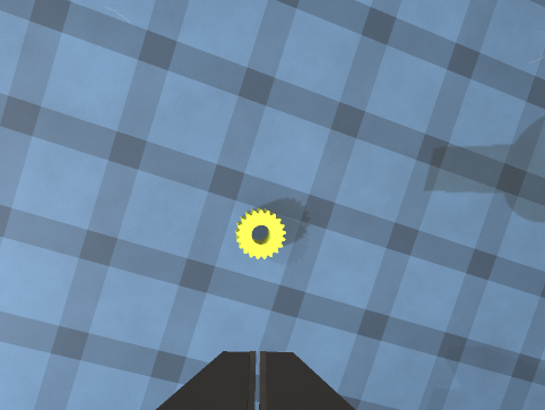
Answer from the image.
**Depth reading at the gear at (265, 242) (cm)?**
19.5

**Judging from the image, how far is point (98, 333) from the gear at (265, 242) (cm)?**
11.4

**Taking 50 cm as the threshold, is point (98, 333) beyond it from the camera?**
no

